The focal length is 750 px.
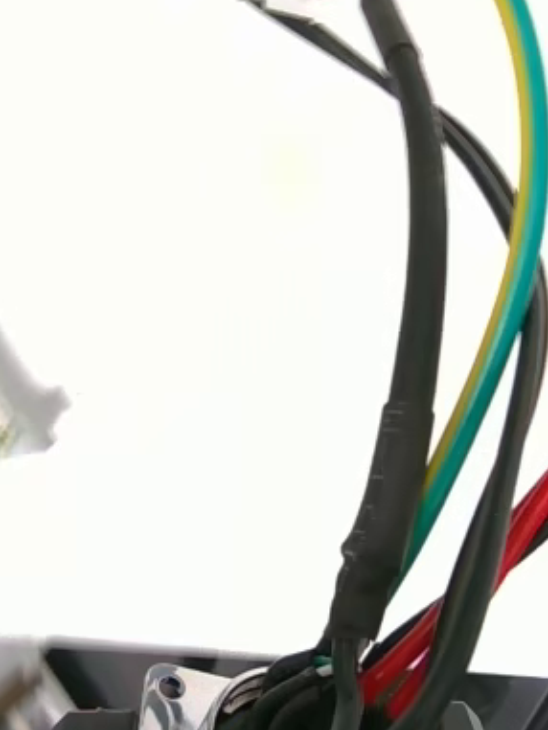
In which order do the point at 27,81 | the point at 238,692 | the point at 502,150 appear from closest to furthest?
the point at 238,692 < the point at 502,150 < the point at 27,81

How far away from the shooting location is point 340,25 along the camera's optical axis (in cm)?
33.9

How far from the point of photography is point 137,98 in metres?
0.421

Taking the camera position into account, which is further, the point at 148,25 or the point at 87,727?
the point at 148,25

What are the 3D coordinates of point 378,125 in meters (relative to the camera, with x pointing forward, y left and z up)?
(0.348, -0.048, 0.110)

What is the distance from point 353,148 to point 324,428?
16.5 centimetres

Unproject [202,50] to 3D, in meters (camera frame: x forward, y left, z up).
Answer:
(0.386, 0.036, 0.159)

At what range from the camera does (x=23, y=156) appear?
1.612 ft

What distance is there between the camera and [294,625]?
540 millimetres

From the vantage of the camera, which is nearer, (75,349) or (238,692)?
(238,692)

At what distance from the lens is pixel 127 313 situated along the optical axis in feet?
1.631

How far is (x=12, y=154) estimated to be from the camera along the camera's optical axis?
497 millimetres

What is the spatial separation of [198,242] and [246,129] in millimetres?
76

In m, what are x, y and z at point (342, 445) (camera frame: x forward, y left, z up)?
(0.442, -0.040, -0.048)

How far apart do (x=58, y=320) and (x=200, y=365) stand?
118 millimetres

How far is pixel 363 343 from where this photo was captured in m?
0.404

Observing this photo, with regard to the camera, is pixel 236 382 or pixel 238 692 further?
pixel 236 382

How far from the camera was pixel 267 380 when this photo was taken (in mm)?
453

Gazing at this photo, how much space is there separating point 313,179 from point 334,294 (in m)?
0.061

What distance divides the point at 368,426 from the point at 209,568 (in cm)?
21.4

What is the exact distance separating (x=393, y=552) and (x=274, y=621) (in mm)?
491

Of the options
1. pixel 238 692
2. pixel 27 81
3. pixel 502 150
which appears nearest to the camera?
pixel 238 692

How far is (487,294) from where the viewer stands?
0.353 meters
